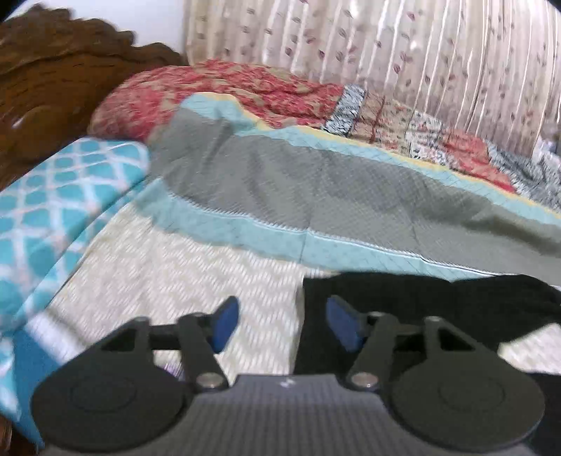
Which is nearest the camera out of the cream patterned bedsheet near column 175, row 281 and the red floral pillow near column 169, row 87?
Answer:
cream patterned bedsheet
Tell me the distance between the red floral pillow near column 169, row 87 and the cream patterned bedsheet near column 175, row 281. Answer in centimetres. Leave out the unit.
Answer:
59.3
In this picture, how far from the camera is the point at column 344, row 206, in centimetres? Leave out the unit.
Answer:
50.2
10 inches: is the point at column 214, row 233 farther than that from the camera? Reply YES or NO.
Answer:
YES.
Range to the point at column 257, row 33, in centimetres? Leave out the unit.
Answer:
85.7
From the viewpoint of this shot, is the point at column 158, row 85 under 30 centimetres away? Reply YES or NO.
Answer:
NO.
